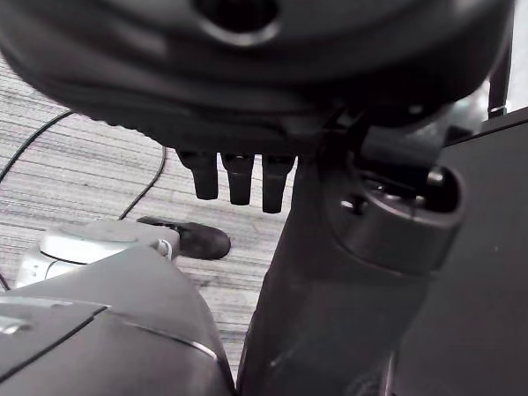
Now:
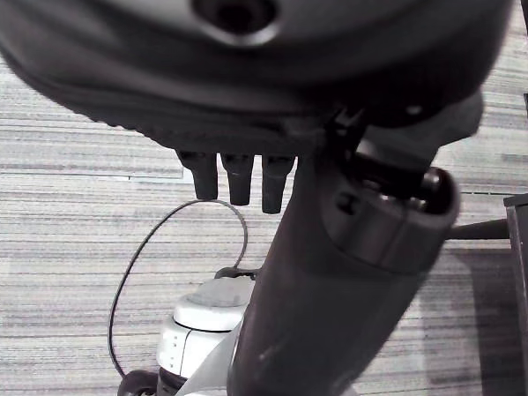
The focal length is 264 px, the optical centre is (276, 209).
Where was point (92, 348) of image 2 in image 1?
hidden
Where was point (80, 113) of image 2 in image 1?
on the gripper
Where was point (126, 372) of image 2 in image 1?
hidden
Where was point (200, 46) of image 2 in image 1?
on the gripper
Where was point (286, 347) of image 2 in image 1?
on the gripper
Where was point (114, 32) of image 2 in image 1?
on the gripper
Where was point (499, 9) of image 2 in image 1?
on the gripper
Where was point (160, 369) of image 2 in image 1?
hidden
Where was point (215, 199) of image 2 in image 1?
moved
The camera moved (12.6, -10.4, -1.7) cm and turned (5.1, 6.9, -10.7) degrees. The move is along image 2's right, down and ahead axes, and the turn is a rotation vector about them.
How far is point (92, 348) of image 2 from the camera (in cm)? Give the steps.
Match in image 1: hidden, so can't triangulate
Estimated depth ≈ 64.2 cm
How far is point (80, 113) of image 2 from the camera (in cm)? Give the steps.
Match in image 1: it moves with the camera, so can't triangulate
Estimated depth ≈ 5.8 cm
